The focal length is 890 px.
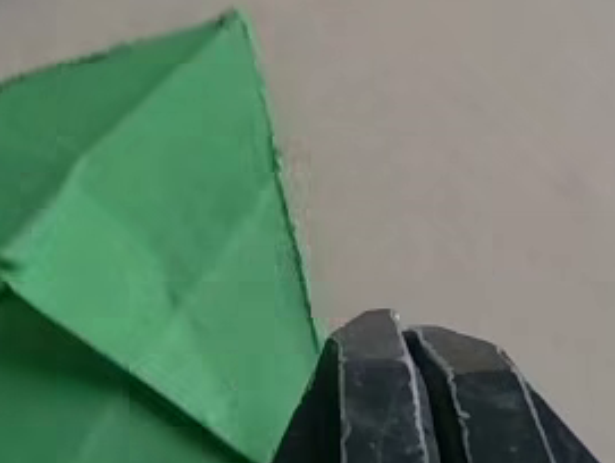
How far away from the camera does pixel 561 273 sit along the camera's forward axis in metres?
0.126

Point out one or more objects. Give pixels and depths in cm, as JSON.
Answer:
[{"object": "folded point", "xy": [169, 271], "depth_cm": 13.4}]

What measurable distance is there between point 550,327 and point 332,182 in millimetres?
41

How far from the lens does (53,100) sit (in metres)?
0.165

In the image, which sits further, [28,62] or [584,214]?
[28,62]

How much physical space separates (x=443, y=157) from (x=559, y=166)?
0.059 feet

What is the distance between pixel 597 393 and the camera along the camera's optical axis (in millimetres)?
116

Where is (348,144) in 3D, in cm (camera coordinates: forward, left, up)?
(14.5, -0.7, 1.4)

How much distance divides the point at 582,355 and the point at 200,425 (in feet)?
0.170

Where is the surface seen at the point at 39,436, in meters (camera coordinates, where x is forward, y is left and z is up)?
(0.121, 0.036, -0.028)

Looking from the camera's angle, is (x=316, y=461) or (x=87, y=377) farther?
(x=87, y=377)

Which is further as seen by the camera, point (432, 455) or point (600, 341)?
point (600, 341)

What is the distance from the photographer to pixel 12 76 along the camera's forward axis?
173 millimetres

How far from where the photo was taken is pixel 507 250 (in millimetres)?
130

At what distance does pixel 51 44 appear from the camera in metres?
0.176

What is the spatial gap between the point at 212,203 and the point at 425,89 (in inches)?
1.60

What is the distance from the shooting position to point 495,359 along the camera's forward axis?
0.253ft

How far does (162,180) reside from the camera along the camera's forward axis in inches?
5.74
